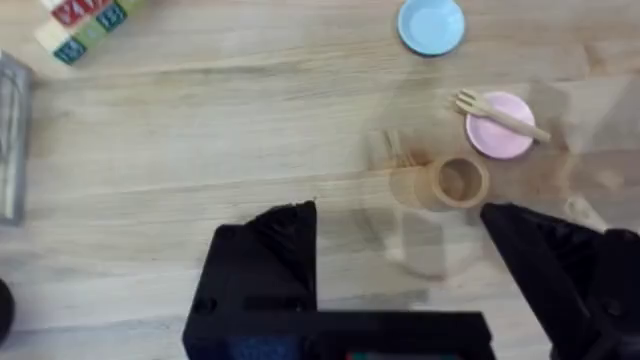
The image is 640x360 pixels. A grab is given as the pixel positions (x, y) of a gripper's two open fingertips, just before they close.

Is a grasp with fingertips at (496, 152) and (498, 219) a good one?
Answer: No

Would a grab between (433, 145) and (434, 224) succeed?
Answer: Yes

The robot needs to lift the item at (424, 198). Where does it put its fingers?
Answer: [[435, 150], [461, 218]]

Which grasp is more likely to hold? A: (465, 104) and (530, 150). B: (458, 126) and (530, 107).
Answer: B

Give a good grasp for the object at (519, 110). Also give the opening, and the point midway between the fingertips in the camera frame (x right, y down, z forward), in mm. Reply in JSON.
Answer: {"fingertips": [[490, 90], [505, 165]], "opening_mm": 90, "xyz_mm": [210, -65, 423]}

